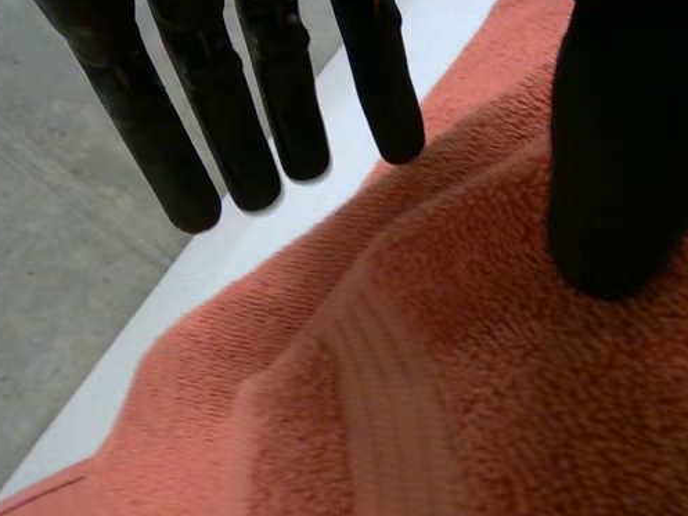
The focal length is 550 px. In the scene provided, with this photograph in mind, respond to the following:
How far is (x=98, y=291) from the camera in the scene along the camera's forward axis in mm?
484

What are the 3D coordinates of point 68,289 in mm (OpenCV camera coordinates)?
(-236, 27, 470)

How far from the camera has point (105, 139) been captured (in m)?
0.51

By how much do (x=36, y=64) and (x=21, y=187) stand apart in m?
0.11

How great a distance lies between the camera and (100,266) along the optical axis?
19.20 inches

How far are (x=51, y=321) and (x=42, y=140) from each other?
15.7cm

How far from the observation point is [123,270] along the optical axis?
499 mm

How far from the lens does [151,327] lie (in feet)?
1.36

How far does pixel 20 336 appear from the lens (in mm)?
443

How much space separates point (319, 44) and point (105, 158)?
1.015 ft

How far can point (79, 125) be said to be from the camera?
1.624 ft

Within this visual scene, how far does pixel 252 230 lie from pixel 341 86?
7.52 inches

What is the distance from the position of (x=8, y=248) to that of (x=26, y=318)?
60 mm

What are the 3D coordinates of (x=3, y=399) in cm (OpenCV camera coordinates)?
(-26.7, 11.1, 43.0)

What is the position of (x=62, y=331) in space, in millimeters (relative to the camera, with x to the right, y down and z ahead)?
(-237, 62, 463)

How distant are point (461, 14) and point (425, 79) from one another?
0.216ft

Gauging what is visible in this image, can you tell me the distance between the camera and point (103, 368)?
1.453 ft

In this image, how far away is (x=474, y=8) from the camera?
0.34 metres
